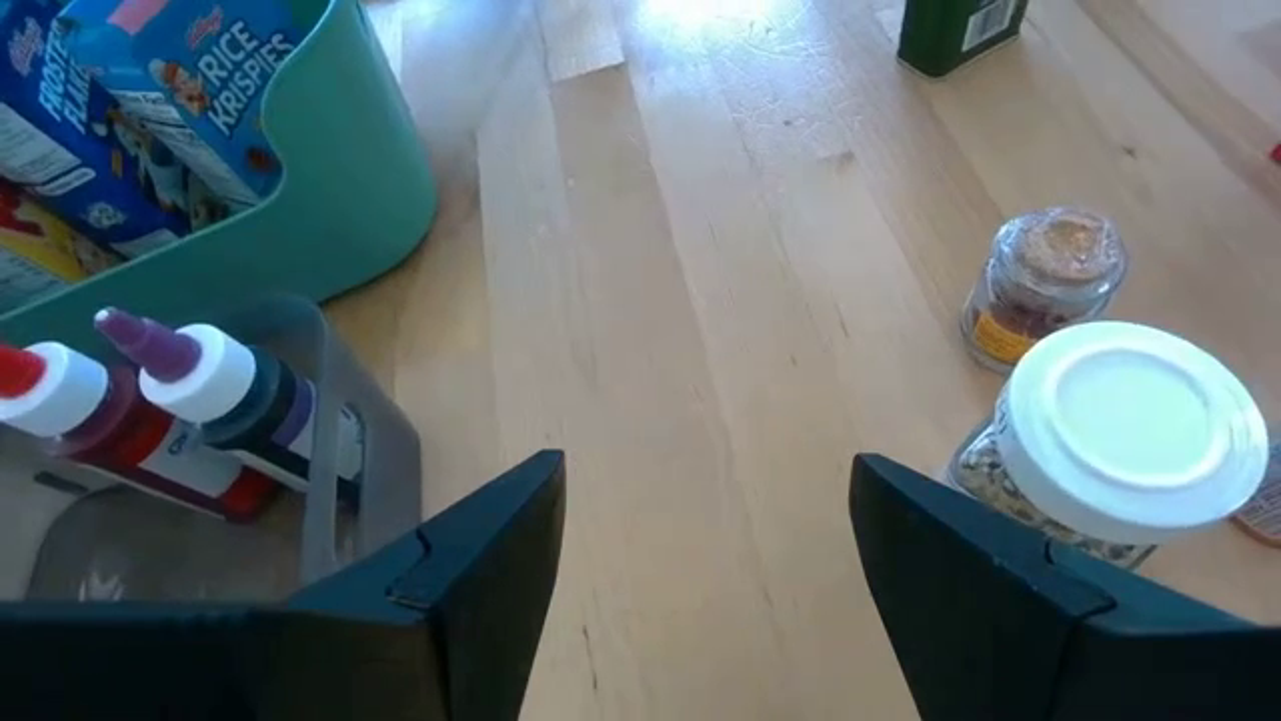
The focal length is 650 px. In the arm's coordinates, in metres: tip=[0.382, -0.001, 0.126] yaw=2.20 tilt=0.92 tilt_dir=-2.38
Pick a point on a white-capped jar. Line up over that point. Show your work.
White-capped jar: pixel (1121, 433)
Where the gripper would land: (746, 627)
Error right in the picture ~ 0.079 m
Error up in the picture ~ 0.014 m
Picture right, in the arm's axes = (cos(yaw), sin(yaw)) = (cos(2.20), sin(2.20)) = (-0.589, 0.808)
Picture up, in the arm's axes = (-sin(yaw), cos(yaw)) = (-0.808, -0.589)
Move = error right * picture right + error up * picture up = 0.079 * (-0.589, 0.808) + 0.014 * (-0.808, -0.589) = (-0.058, 0.056) m
Goal = tip + move = (0.382, -0.001) + (-0.058, 0.056) = (0.324, 0.055) m
Length of the move = sqrt((-0.058)**2 + 0.056**2) = 0.081 m
Lined up before the move (within 0.02 m)? 0.081 >= 0.02, so no
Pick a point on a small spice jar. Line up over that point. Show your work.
Small spice jar: pixel (1041, 281)
Where the gripper would land: (746, 627)
Error right in the picture ~ 0.105 m
Error up in the picture ~ 0.091 m
Picture right, in the arm's axes = (cos(yaw), sin(yaw)) = (cos(2.20), sin(2.20)) = (-0.589, 0.808)
Picture up, in the arm's axes = (-sin(yaw), cos(yaw)) = (-0.808, -0.589)
Move = error right * picture right + error up * picture up = 0.105 * (-0.589, 0.808) + 0.091 * (-0.808, -0.589) = (-0.135, 0.031) m
Goal = tip + move = (0.382, -0.001) + (-0.135, 0.031) = (0.247, 0.030) m
Length of the move = sqrt((-0.135)**2 + 0.031**2) = 0.139 m
Lined up before the move (within 0.02 m)? 0.139 >= 0.02, so no
